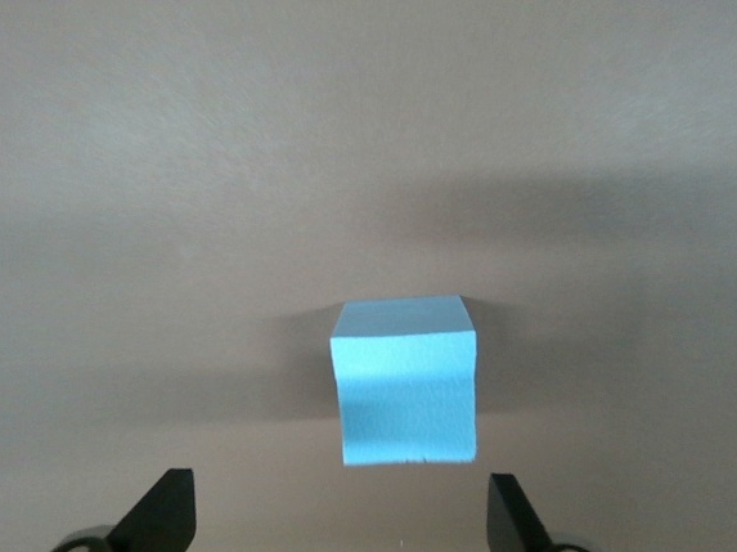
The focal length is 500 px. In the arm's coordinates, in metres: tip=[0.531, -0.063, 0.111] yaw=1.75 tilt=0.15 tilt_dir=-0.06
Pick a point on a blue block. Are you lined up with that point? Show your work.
Blue block: pixel (401, 350)
Going straight down, the gripper lands at: (351, 444)
Offset right in the picture: about 0.020 m
Offset up in the picture: about 0.040 m
Picture right, in the arm's axes = (cos(yaw), sin(yaw)) = (cos(1.75), sin(1.75)) = (-0.178, 0.984)
Picture up, in the arm's axes = (-sin(yaw), cos(yaw)) = (-0.984, -0.178)
Move = offset right * picture right + offset up * picture up = 0.020 * (-0.178, 0.984) + 0.040 * (-0.984, -0.178) = (-0.043, 0.013) m
Goal = tip + move = (0.531, -0.063) + (-0.043, 0.013) = (0.488, -0.050) m
Distance to move = sqrt((-0.043)^2 + 0.013^2) = 0.045 m
Lined up (within 0.02 m)? 0.045 >= 0.02, so no
